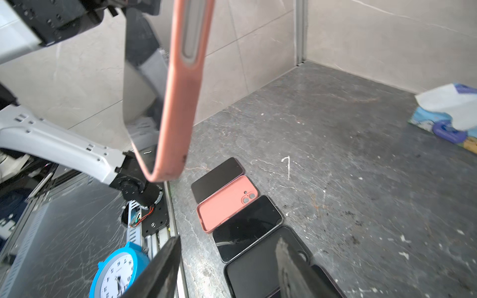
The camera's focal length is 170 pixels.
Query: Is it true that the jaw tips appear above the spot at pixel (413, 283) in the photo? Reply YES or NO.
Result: YES
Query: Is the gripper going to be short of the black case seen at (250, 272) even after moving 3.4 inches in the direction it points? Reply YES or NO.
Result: YES
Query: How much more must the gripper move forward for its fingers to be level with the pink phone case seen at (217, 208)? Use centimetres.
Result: about 24.0 centimetres
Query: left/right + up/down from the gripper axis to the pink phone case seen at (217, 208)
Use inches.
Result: left 0.9 inches, down 8.5 inches
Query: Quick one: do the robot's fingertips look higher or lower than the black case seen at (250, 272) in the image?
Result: higher
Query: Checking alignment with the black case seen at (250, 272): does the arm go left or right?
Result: right
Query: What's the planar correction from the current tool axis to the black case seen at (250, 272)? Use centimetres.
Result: right 4.4 centimetres, down 23.7 centimetres
